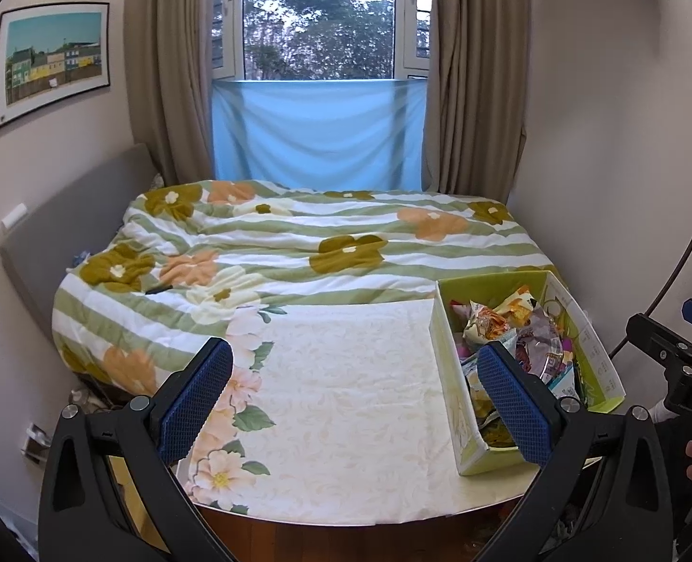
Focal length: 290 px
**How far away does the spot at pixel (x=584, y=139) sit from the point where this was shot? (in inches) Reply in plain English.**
Judging by eye, the spot at pixel (x=584, y=139) is 30.6 inches from the camera.

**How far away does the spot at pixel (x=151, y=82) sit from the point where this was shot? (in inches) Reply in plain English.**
Judging by eye, the spot at pixel (x=151, y=82) is 40.8 inches from the camera.

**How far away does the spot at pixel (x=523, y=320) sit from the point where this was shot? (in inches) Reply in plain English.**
Judging by eye, the spot at pixel (x=523, y=320) is 15.6 inches from the camera.

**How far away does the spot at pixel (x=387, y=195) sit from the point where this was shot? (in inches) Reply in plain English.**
Judging by eye, the spot at pixel (x=387, y=195) is 55.6 inches from the camera.

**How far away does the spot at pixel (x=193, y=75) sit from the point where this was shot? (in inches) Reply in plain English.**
Judging by eye, the spot at pixel (x=193, y=75) is 41.7 inches from the camera.

